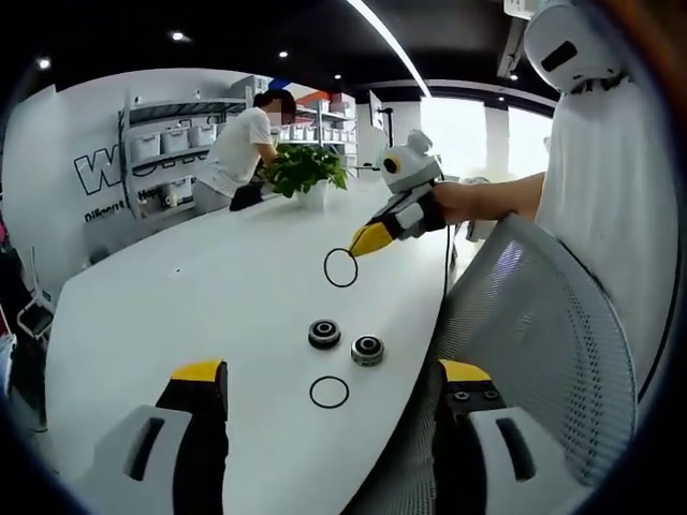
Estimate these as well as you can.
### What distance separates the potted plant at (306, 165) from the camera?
85.5 cm.

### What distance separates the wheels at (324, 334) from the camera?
28.7 cm.

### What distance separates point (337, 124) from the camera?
423.3 cm.

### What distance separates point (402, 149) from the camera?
26.0 cm.

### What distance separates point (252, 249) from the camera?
60.0 cm.

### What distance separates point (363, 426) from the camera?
18.6 cm.

